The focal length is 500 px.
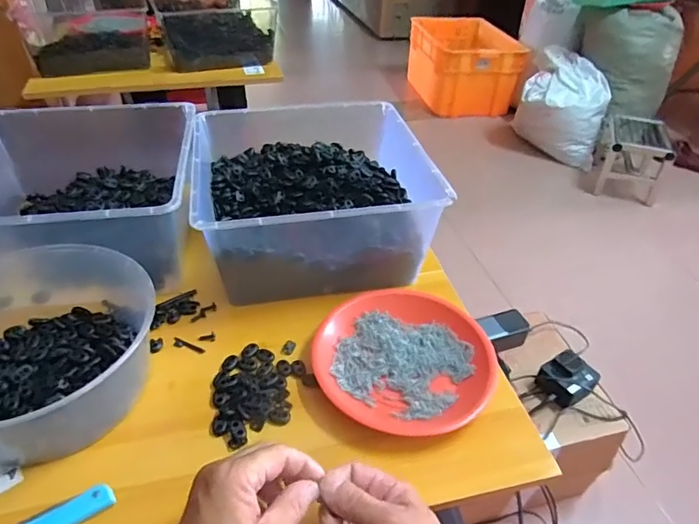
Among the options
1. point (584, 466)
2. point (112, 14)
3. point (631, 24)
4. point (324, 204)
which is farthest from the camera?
point (631, 24)

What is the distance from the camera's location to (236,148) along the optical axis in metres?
0.76

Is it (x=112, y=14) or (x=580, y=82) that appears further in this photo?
(x=580, y=82)

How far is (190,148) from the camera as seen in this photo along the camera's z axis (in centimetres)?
64.4

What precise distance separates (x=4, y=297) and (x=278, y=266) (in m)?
0.35

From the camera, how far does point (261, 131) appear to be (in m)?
0.77

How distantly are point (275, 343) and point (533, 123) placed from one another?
1858 mm

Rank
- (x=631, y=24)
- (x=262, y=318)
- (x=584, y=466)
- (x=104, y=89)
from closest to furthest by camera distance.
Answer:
(x=262, y=318) → (x=584, y=466) → (x=104, y=89) → (x=631, y=24)

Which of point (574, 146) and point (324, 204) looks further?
point (574, 146)

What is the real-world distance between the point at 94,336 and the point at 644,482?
1015 mm

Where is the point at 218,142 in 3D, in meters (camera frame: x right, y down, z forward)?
(-0.198, -0.180, 0.748)

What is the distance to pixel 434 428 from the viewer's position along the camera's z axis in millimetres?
488

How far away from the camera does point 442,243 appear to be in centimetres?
156.0

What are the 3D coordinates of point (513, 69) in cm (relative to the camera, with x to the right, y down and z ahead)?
(73.6, -86.5, 223.0)

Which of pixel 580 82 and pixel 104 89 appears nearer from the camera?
pixel 104 89

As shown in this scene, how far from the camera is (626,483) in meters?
0.96

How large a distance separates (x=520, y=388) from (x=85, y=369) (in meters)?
0.68

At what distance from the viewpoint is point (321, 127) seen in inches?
31.52

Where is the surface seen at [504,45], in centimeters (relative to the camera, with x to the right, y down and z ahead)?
(75.1, -105.2, 241.3)

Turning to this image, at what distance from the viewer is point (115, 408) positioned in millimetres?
493

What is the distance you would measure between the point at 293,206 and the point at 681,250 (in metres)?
1.41

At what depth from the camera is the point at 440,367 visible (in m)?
0.55

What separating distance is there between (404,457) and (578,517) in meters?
0.63
